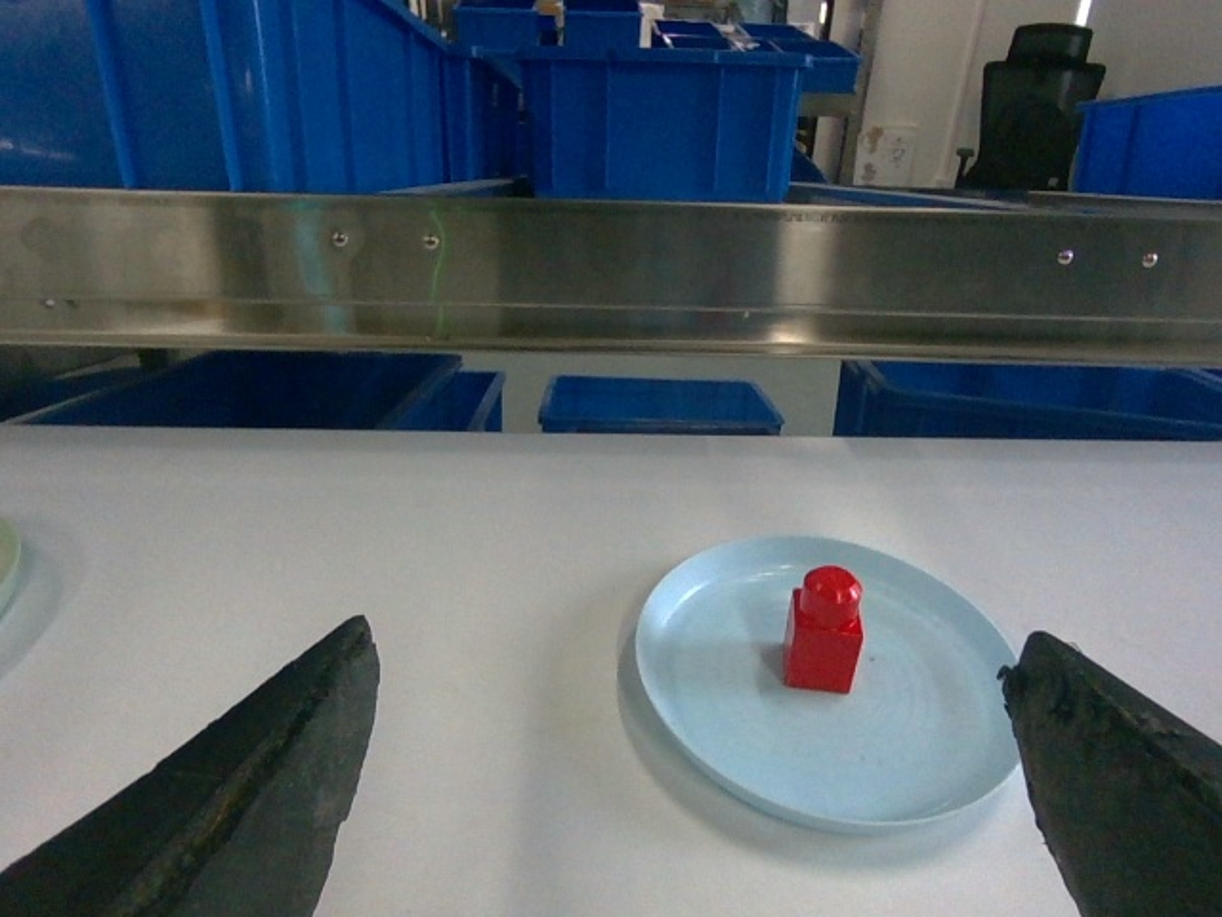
Query: Suppose two grippers wait at opposite side edges of the image. Which one, right or left, has the longer reach to the pale blue dish located at column 825, row 757?
Result: left
Query: Would rotating the camera to the right push the small red brick located at column 821, row 633 further from the centre of view?
Result: no
Query: Should the operator aim the camera further left or right to push the pale blue dish located at column 825, row 757 out of the frame sooner?
Result: left
